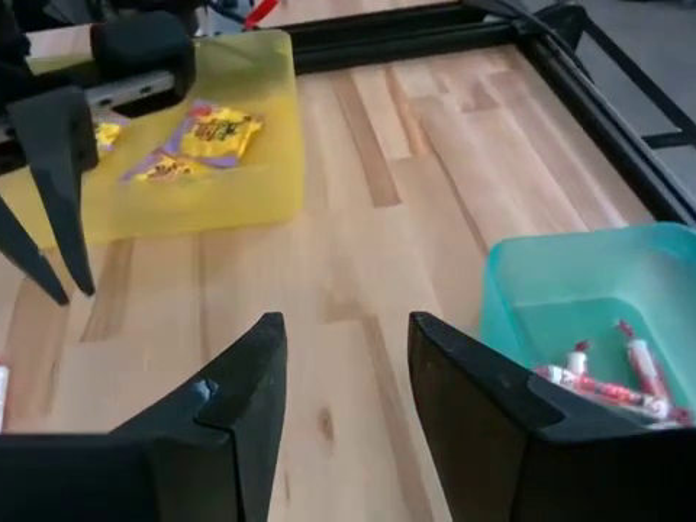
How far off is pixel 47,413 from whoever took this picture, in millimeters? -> approx. 287 millimeters
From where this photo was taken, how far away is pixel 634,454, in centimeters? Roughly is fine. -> approx. 5 centimeters
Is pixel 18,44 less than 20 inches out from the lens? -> yes
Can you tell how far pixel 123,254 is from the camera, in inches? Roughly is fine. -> approx. 14 inches
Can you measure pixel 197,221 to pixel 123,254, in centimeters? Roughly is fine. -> approx. 7 centimeters
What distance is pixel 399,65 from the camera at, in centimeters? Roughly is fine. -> approx. 51 centimeters
